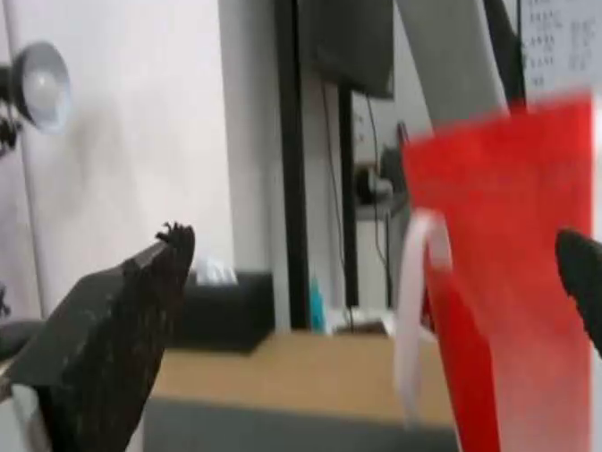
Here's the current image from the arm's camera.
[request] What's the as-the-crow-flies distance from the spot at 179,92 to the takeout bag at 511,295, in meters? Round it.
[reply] Roughly 0.85 meters.
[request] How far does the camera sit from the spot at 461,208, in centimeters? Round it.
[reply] The spot at 461,208 sits about 25 centimeters away.
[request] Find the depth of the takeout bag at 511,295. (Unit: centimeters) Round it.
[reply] Around 23 centimeters.
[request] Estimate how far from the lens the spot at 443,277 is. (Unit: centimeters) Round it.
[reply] Somewhere near 27 centimeters.
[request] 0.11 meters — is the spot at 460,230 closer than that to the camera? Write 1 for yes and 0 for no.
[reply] 0
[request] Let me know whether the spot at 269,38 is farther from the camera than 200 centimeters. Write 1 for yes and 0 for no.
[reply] 0
